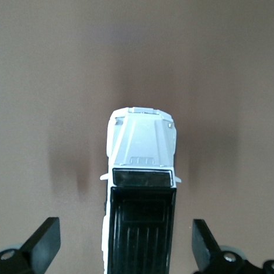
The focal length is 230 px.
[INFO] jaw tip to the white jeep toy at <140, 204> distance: 3.0cm.
